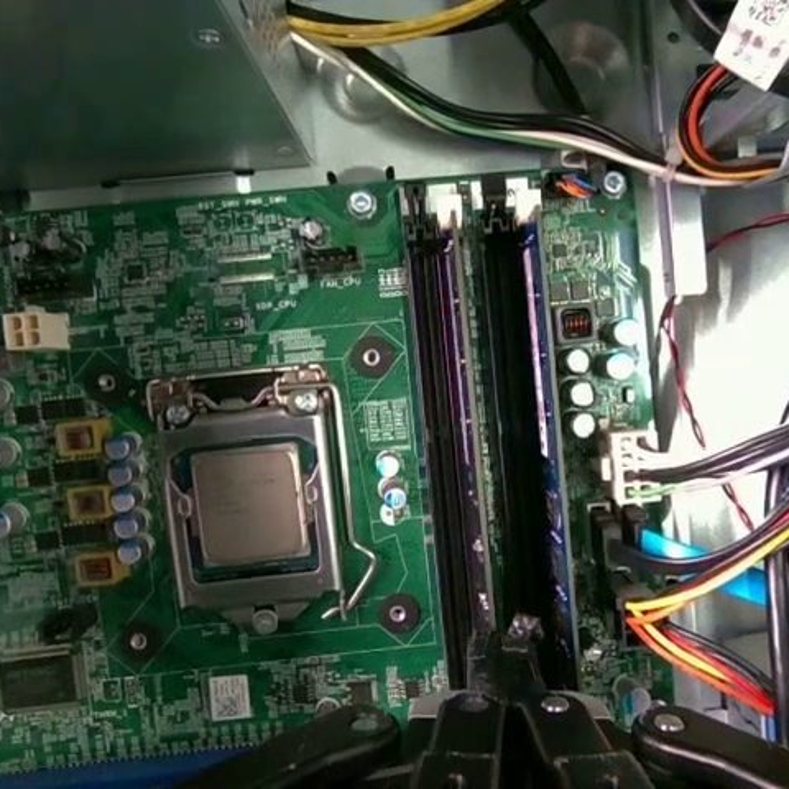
The estimated width of the processor socket is 3 centimeters.
The range from the camera to the green motherboard is 18 centimeters.
Comparing the processor socket and the grey metal power supply, the more distant object is the processor socket.
